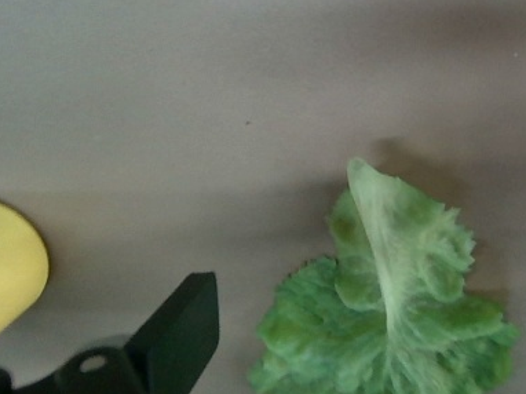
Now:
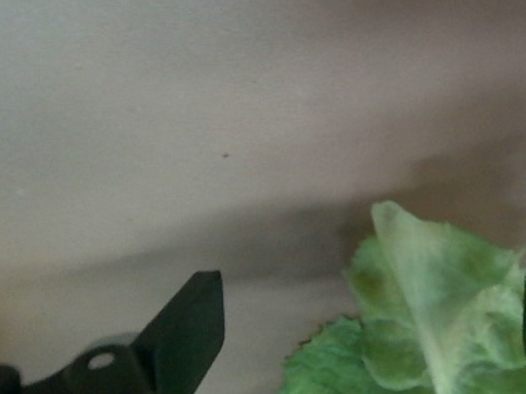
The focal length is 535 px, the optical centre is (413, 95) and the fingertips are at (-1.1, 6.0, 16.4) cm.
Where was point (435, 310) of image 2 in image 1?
[387, 244]
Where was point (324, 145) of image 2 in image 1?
[320, 121]
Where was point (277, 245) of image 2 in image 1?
[278, 197]
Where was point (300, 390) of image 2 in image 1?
[286, 310]
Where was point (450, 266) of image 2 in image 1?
[399, 210]
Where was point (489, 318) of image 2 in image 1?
[430, 260]
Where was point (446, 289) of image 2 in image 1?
[396, 228]
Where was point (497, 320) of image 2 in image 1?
[436, 262]
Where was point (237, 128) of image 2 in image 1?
[258, 104]
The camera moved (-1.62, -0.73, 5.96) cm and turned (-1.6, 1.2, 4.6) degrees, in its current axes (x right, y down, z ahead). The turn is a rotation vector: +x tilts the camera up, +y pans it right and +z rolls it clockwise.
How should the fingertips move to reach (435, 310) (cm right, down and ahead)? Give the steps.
Match in image 1: (387, 244)
Lens distortion: small
With the camera's turn undone = (387, 244) rotated by (1.6, -1.2, -4.6) degrees = (387, 230)
Disparity in y = 230 − 310 = -80 px
Pixels from centre = 230 − 95 = 135 px
Depth = (focal length × move down − pixels from centre × move ahead) / disparity = (535 × (-0.73) − 135 × 5.96) / (-80) = (-390.55 − 804.6) / (-80) = -1195.15 / (-80) = 14.9 cm
Right of the camera = (x − centre x) × depth / focal length = (435 − 413) × 14.9 / 535 = 0.6 cm
Down from the camera = (y − centre y) × depth / focal length = (310 − 95) × 14.9 / 535 = 6.0 cm
Offset = (right, down, depth) − fingertips = (0.6, 6.0, 14.9) − (-1.1, 6.0, 16.4) = (1.7, 0.0, -1.5) cm
Between the fingers? yes
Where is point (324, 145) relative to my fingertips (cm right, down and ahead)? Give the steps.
Match in image 1: (320, 121)
Lens distortion: small
With the camera's turn undone = (320, 121) rotated by (1.6, -1.2, -4.6) degrees = (310, 114)
Disparity in y = 114 − 145 = -31 px
Pixels from centre = 114 − 95 = 19 px
Depth = (focal length × move down − pixels from centre × move ahead) / disparity = (535 × (-0.73) − 19 × 5.96) / (-31) = (-390.55 − 113.24) / (-31) = -503.79 / (-31) = 16.3 cm
Right of the camera = (x − centre x) × depth / focal length = (324 − 413) × 16.3 / 535 = -2.7 cm
Down from the camera = (y − centre y) × depth / focal length = (145 − 95) × 16.3 / 535 = 1.5 cm
Offset = (right, down, depth) − fingertips = (-2.7, 1.5, 16.3) − (-1.1, 6.0, 16.4) = (-1.6, -4.5, -0.1) cm
Between the fingers? no
